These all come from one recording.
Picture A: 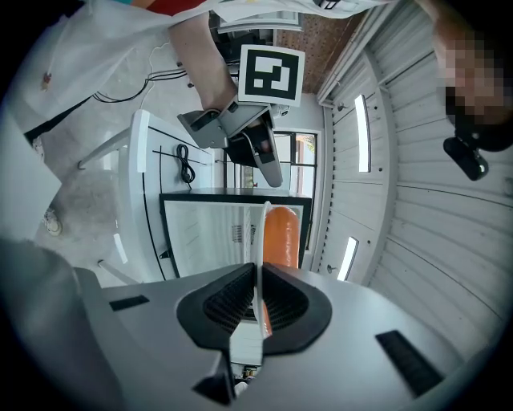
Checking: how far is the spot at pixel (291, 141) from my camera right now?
The spot at pixel (291, 141) sits about 3.15 metres away.

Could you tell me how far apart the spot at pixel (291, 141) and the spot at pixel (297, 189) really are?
I get 1.42 metres.

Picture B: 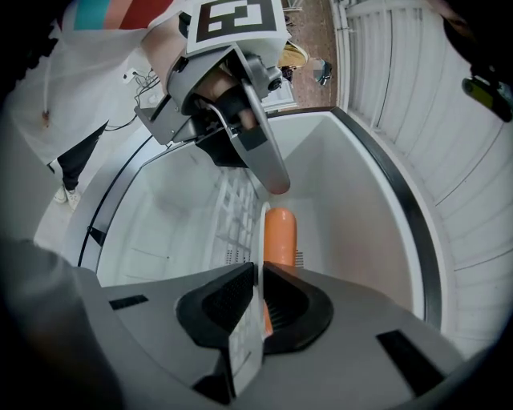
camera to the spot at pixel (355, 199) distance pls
Estimated at 0.11 metres.

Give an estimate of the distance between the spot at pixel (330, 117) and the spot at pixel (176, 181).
Straight line: 0.34 metres.

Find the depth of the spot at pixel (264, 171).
Estimated at 0.12 metres.

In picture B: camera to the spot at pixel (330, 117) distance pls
Roughly 0.13 metres from the viewpoint.

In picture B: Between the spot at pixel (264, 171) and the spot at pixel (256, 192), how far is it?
They're about 0.18 metres apart.

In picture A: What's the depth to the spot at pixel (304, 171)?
I'd say 3.28 metres.

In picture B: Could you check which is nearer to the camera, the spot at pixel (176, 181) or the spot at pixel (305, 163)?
The spot at pixel (305, 163) is nearer the lens.

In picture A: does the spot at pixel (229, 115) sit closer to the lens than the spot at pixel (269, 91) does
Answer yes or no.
No

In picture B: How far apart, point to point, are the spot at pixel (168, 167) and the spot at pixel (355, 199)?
That's roughly 0.33 metres.

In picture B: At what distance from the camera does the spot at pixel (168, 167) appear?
It's 0.23 metres away.

